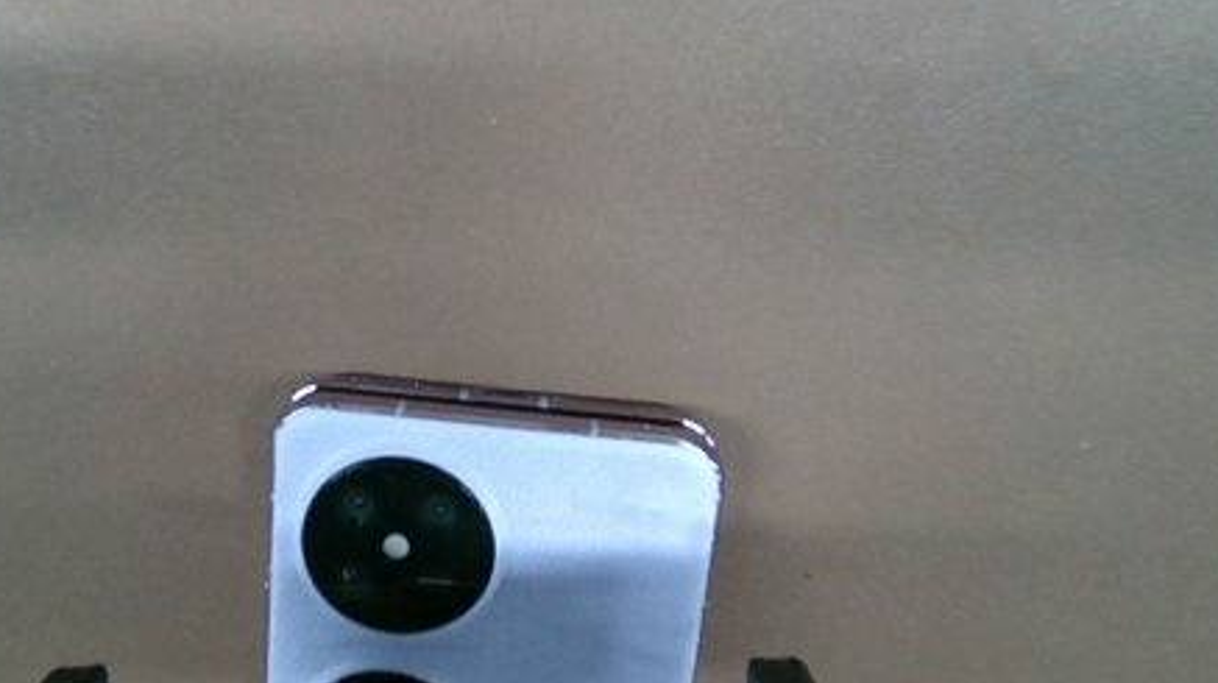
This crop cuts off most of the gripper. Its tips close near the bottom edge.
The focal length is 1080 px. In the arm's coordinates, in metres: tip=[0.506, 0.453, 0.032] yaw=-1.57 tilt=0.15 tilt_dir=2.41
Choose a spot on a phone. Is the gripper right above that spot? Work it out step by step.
Phone: pixel (489, 634)
Going straight down, the gripper lands at: (444, 634)
Offset right in the picture ≈ 0.007 m
Offset up in the picture ≈ 0.000 m
Picture right, in the arm's axes = (cos(yaw), sin(yaw)) = (cos(-1.57), sin(-1.57)) = (0.001, -1.000)
Picture up, in the arm's axes = (-sin(yaw), cos(yaw)) = (1.000, 0.001)
Move = offset right × picture right + offset up × picture up = 0.007 × (0.001, -1.000) + 0.000 × (1.000, 0.001) = (0.000, -0.007) m
New position = tip + move = (0.506, 0.453) + (0.000, -0.007) = (0.506, 0.446) m
Distance to move = √(0.000² + (-0.007)²) = 0.007 m
Lined up (within 0.02 m)? 0.007 < 0.02, so yes
